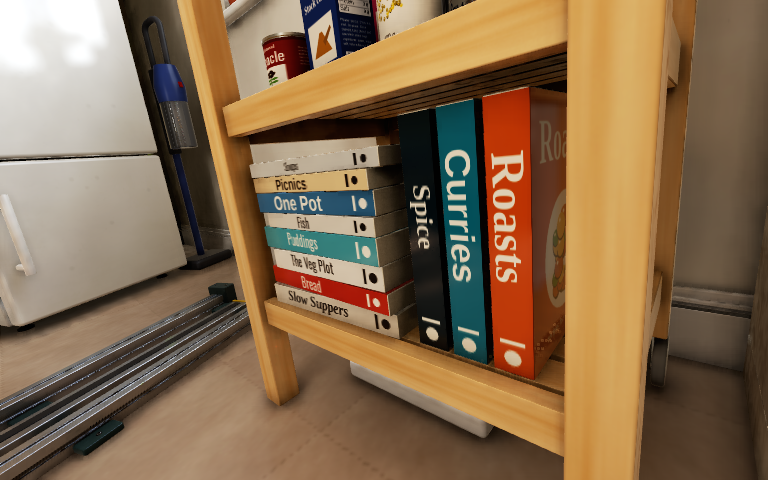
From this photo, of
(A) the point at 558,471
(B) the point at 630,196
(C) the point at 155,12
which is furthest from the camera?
(C) the point at 155,12

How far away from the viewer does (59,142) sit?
106.5 centimetres

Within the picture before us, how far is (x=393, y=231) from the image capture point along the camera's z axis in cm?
37.8

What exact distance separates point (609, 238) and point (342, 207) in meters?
0.260

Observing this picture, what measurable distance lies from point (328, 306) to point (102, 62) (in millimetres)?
1340

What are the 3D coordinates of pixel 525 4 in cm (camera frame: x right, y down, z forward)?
(8.4, -14.0, 20.5)

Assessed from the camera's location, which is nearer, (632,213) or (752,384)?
(632,213)

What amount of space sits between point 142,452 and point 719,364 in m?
0.910

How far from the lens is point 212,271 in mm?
1464

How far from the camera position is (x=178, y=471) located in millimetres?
479

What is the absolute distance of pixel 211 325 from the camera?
2.894ft

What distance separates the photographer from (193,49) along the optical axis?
0.466m

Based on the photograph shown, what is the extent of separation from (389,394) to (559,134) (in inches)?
18.69

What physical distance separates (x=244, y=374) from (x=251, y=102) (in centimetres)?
52.5

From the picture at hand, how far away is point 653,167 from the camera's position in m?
0.177

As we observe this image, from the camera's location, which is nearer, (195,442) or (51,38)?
(195,442)

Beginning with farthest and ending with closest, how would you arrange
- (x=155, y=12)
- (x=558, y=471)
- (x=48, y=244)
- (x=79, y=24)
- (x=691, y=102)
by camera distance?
(x=155, y=12)
(x=79, y=24)
(x=48, y=244)
(x=691, y=102)
(x=558, y=471)

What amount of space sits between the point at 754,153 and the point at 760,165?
0.018m

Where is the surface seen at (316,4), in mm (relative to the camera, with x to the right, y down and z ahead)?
(-77, -270, 396)

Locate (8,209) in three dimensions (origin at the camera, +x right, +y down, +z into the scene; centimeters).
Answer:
(-99.4, -8.1, 91.3)

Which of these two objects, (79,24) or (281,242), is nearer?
(281,242)

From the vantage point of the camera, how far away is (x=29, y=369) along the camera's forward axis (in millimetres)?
814

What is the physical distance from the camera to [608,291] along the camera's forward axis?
0.205m
